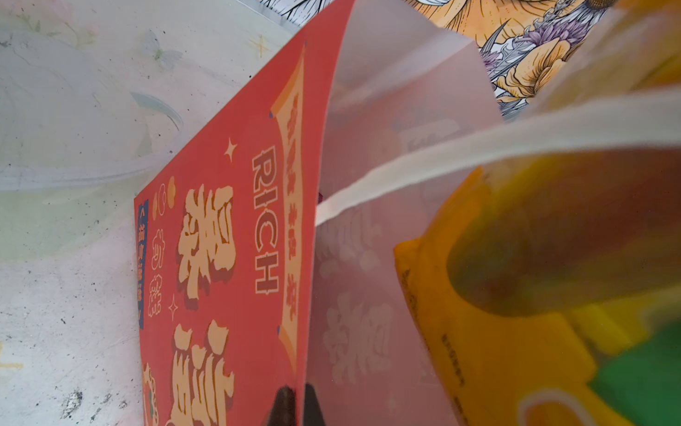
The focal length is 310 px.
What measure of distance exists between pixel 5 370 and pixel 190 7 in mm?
395

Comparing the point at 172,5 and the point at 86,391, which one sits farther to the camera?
the point at 172,5

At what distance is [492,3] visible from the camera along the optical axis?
534mm

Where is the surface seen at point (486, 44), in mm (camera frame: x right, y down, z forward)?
(251, -277, 609)

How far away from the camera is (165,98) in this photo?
0.324m

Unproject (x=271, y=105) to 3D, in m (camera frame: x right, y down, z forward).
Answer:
(-0.025, -0.035, 0.110)

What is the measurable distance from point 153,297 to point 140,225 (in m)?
0.073

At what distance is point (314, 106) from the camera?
91mm

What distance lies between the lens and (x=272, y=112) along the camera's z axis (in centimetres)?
10.9

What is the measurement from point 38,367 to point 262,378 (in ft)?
0.793

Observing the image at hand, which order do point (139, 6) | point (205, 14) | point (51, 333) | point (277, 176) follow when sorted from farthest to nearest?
point (205, 14)
point (139, 6)
point (51, 333)
point (277, 176)

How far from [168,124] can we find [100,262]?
15.2 cm

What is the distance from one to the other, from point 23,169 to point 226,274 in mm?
248

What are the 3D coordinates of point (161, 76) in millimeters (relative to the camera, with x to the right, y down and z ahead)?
(-200, -142, 327)

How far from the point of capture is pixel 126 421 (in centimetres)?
23.2

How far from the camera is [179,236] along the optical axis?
0.543 feet

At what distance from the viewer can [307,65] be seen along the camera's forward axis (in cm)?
9.9

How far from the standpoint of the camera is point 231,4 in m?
0.419

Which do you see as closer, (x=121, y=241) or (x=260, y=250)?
(x=260, y=250)

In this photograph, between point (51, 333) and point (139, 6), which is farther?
point (139, 6)

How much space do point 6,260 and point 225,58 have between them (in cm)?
30.7

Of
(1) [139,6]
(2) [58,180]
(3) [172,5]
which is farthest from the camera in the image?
(3) [172,5]

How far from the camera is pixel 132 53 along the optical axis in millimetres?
310
